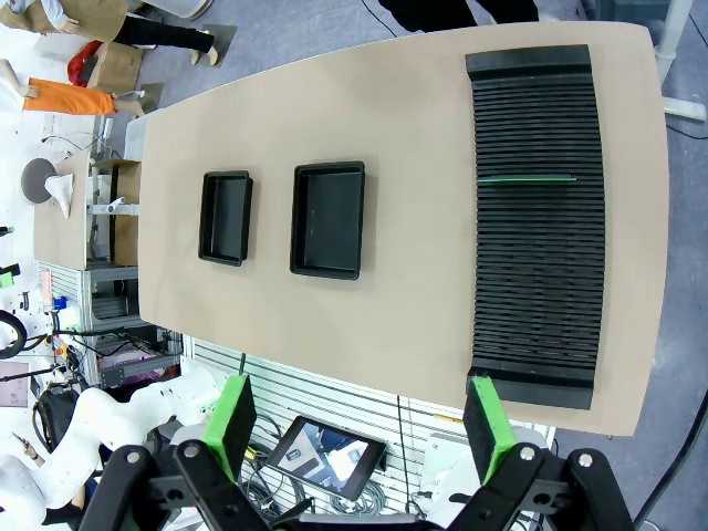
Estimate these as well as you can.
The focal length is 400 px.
[INFO] lens-to-spot at x=108, y=253 distance: 88.7 in
[INFO] closest between the spot at x=470, y=76 and the spot at x=82, y=262: the spot at x=470, y=76
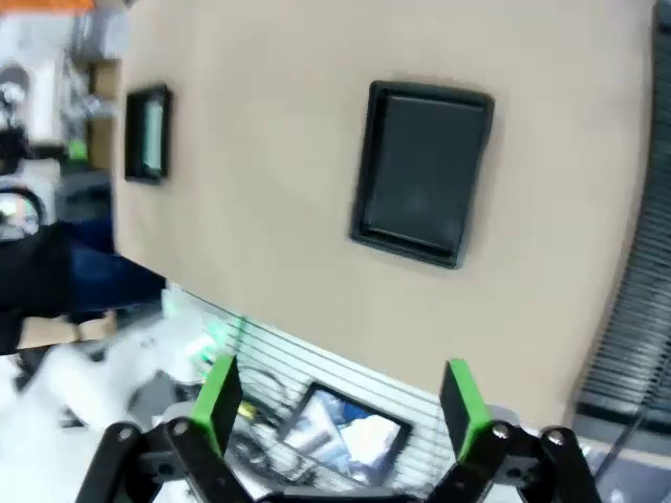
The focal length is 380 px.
[INFO] lens-to-spot at x=240, y=266 distance: 23.5 in
[INFO] closest between the spot at x=80, y=412 and the spot at x=215, y=328: the spot at x=80, y=412
